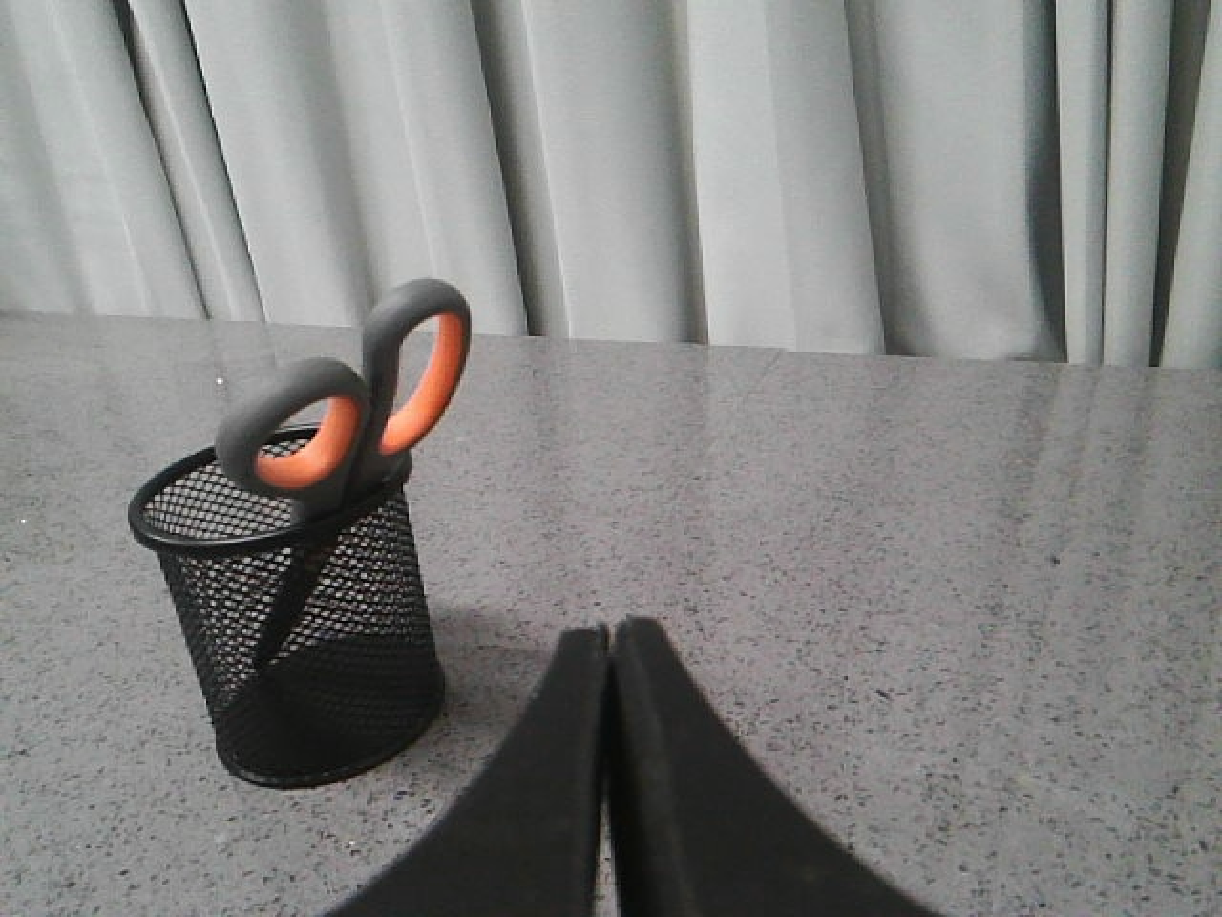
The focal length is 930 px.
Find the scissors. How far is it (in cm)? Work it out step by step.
Position in the image: (358, 449)
Edge pixels: (249, 490), (469, 331)
Size in pixels = sqrt((469 - 249)^2 + (490 - 331)^2) = 271 px
True size ≈ 7.1 cm
Distance = focal length * true size / size in pixels = 930 * 7.1 / 271 = 24.4 cm
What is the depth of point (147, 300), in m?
0.913
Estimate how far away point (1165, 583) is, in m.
0.377
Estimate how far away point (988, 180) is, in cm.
60.8
